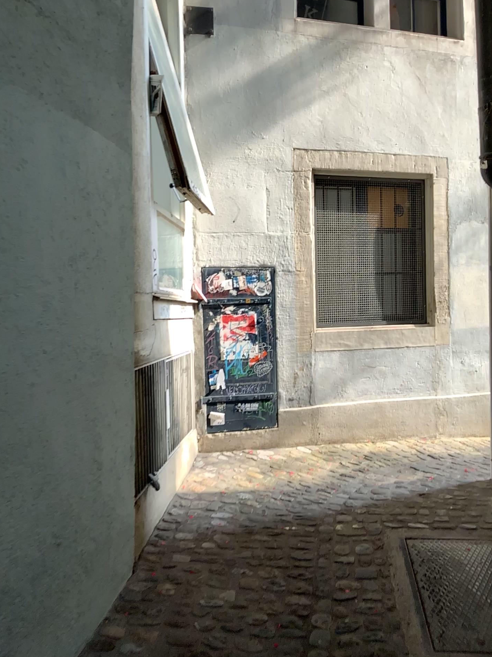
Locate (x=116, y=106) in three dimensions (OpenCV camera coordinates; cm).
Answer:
(-55, -94, 236)

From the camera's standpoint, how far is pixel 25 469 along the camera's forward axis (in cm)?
169

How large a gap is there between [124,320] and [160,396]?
2.81 feet

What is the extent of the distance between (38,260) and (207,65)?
297cm

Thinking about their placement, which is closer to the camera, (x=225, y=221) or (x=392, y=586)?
(x=392, y=586)

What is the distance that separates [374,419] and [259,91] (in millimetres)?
2758

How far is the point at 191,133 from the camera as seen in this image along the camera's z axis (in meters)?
4.10

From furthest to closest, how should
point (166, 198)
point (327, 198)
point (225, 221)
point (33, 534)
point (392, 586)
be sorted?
1. point (327, 198)
2. point (225, 221)
3. point (166, 198)
4. point (392, 586)
5. point (33, 534)

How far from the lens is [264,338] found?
4312 mm

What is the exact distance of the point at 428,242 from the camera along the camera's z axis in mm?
4708

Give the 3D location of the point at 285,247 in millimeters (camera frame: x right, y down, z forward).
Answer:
(309, -631, 4341)

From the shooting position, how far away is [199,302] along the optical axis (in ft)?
13.6

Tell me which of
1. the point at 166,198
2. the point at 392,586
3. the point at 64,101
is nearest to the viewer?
the point at 64,101

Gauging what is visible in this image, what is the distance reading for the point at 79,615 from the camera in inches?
79.5

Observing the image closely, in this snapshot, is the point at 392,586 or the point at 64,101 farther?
the point at 392,586

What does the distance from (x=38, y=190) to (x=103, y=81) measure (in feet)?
2.35

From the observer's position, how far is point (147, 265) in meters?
2.91

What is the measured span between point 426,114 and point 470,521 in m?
3.33

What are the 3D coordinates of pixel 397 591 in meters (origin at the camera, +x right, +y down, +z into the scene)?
(0.63, 1.09, 2.31)

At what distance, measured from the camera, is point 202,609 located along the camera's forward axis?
7.38ft

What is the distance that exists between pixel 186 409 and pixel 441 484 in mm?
1731

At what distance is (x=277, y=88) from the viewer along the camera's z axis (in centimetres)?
429

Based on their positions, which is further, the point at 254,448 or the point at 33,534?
the point at 254,448
